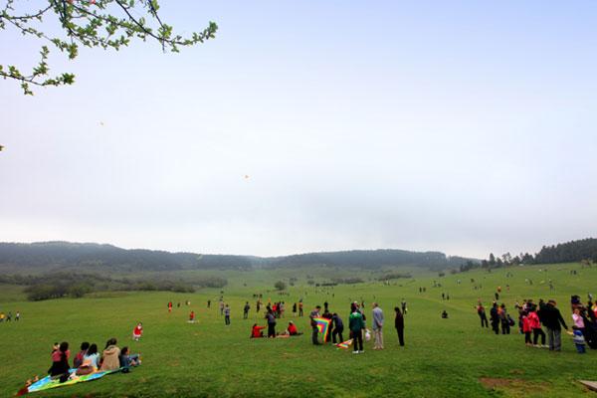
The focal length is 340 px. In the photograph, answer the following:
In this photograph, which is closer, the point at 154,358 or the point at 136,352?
the point at 154,358

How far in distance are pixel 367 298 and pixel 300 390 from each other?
6919 centimetres

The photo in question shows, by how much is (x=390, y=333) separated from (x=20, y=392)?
65.7 ft

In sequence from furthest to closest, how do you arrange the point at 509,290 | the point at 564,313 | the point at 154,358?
the point at 509,290, the point at 564,313, the point at 154,358

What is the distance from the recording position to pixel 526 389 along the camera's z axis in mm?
10062

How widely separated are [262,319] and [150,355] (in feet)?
69.6

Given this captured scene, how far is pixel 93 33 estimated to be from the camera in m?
7.11

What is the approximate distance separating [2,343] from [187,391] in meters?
28.6

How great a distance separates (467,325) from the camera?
2969 centimetres

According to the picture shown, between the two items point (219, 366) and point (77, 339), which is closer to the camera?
point (219, 366)

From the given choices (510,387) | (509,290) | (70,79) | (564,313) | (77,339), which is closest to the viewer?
(70,79)

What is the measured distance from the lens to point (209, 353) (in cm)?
1814

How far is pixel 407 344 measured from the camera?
18.0 metres

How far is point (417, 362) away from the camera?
12.7 m

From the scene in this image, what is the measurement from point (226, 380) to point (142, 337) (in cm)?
2030

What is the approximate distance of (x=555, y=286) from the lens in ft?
254

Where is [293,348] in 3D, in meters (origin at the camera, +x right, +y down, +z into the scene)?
(-0.29, 7.94, 18.05)

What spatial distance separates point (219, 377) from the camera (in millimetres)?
11586

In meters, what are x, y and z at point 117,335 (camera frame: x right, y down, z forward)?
(-15.98, 12.11, 30.11)

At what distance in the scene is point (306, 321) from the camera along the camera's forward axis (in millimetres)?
33781

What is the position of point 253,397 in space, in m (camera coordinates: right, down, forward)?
(-1.32, 5.78, 9.91)

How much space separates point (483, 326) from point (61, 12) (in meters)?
31.9

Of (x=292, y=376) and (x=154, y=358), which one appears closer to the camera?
(x=292, y=376)
